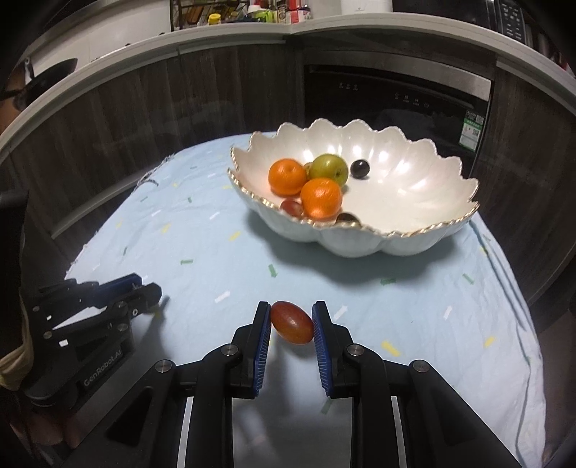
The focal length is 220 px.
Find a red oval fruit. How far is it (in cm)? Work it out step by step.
Location: (291, 322)
Edges: (279, 335), (303, 310)
Apparent size = sqrt((303 - 279)^2 + (335 - 310)^2) = 35 px
Physical size: about 1.8 cm
Depth = focal length * physical size / apparent size = 220 * 1.8 / 35 = 11.3 cm
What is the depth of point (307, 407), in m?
0.11
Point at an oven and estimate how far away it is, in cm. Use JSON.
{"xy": [395, 96], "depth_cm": 39.5}
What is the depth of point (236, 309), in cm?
16.8
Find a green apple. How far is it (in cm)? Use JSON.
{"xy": [328, 168], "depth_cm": 23.5}
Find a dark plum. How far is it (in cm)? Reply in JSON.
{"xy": [359, 168], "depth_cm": 27.7}
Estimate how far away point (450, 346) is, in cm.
12.4
